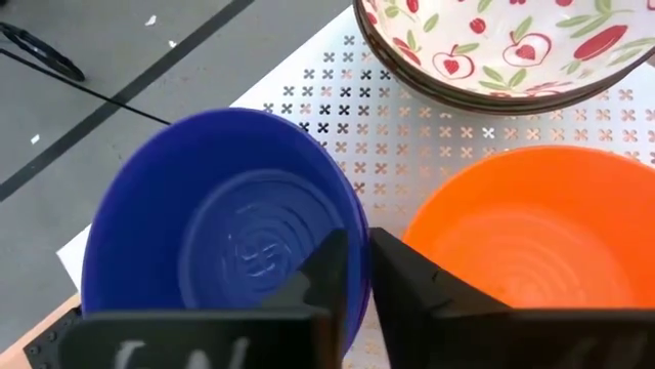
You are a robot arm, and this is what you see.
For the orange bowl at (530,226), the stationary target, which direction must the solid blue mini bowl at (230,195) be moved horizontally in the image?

right

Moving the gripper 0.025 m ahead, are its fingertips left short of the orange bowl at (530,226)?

Yes.

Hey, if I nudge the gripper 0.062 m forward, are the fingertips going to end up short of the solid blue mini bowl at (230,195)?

No.

